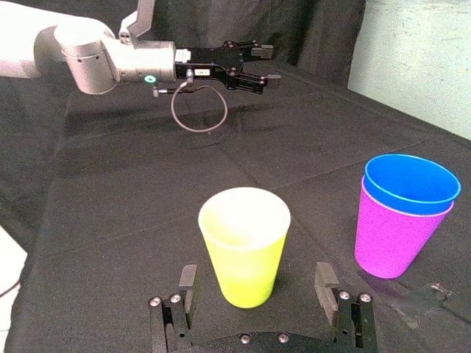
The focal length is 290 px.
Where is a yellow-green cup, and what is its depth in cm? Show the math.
Position in the image: (244, 222)
Edge pixels: (234, 188), (270, 294)
Size in pixels = sqrt((270 - 234)^2 + (294 - 188)^2) = 112 px
Actual size: about 8.9 cm
Distance = focal length * actual size / size in pixels = 290 * 8.9 / 112 = 23.0 cm
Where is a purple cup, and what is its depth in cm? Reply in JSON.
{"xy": [391, 235], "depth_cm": 21.4}
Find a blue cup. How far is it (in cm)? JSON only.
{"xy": [411, 184], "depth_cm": 24.7}
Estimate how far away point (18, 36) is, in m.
0.37
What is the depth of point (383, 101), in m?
0.90
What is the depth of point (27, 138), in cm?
86.8
